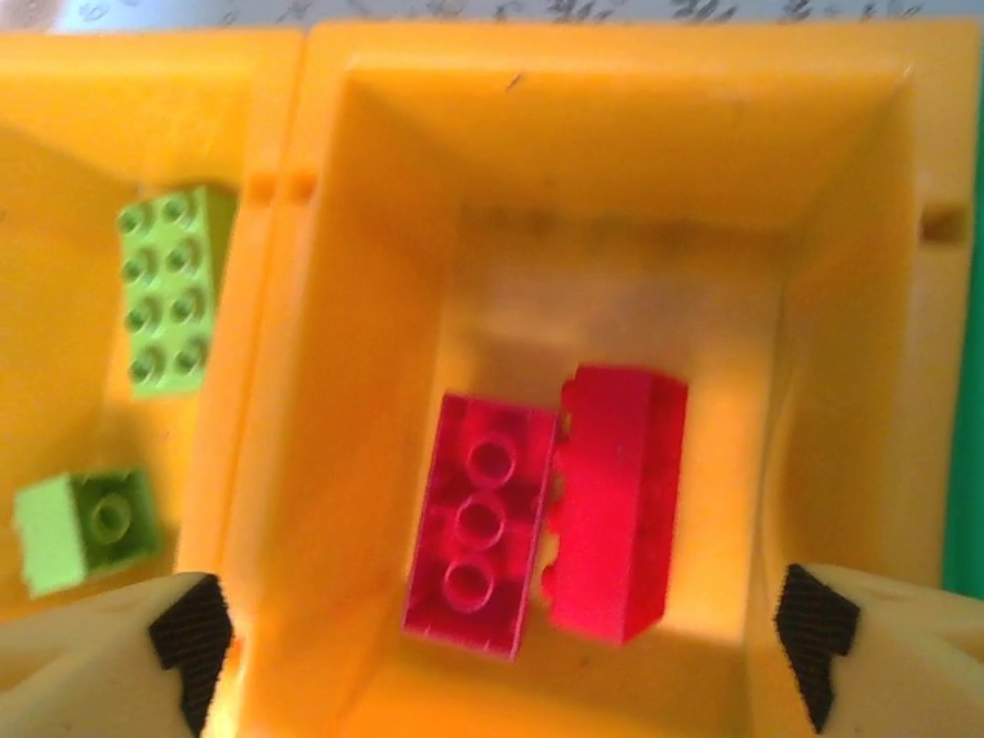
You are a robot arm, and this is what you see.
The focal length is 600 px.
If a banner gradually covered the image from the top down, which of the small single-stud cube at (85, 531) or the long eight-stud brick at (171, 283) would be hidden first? the long eight-stud brick
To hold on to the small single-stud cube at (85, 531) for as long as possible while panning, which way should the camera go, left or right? left
